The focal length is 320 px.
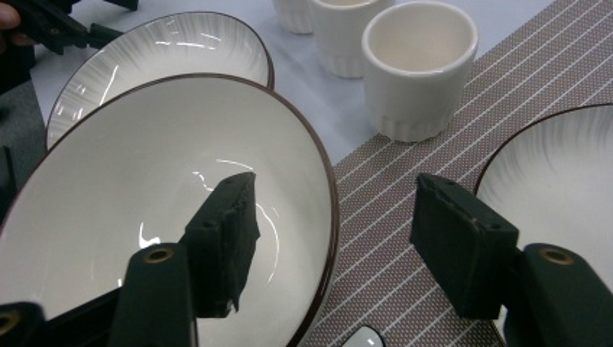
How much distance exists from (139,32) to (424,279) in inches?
12.01

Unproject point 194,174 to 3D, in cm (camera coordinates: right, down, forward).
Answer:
(-5.6, 0.0, 15.9)

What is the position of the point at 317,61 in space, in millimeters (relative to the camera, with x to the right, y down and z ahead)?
(10, -99, 278)

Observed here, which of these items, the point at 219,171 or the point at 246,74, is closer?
the point at 219,171

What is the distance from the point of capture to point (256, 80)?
0.798 ft

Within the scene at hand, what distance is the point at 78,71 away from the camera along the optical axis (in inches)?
10.41

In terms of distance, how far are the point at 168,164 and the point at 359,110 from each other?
15.0 centimetres

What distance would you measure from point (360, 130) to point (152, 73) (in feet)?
0.654

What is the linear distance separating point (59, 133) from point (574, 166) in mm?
361

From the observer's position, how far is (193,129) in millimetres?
144

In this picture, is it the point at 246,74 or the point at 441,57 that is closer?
the point at 441,57

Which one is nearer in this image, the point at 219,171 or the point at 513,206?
the point at 219,171

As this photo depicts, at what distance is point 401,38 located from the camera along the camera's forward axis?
0.205 metres

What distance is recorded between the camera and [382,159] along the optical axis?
0.732ft

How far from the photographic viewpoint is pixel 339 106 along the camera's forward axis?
252 mm

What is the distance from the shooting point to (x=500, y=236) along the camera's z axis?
67 millimetres

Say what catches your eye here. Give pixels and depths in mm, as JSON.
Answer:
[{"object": "top bowl", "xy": [145, 188], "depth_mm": 157}, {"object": "striped placemat", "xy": [404, 166], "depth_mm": 218}]

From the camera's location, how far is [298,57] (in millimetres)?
285
